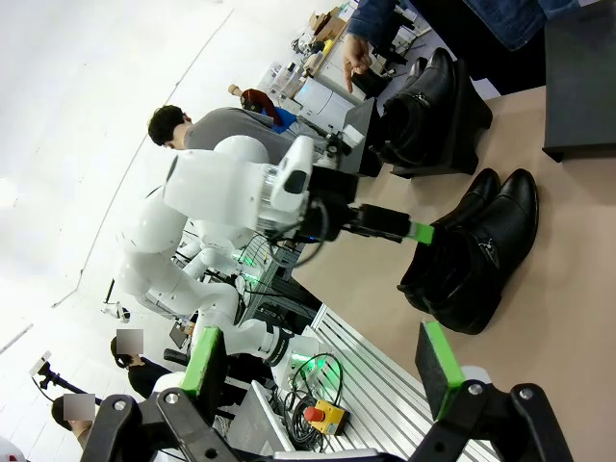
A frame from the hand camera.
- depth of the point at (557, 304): 0.4 metres
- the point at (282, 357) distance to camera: 1.0 metres
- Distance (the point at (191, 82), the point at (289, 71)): 1.0 metres
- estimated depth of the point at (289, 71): 3.2 metres
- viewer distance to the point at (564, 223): 0.4 metres
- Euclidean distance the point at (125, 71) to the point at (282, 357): 3.1 metres
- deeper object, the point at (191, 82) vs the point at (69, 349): the point at (191, 82)
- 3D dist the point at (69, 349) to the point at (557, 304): 3.3 metres
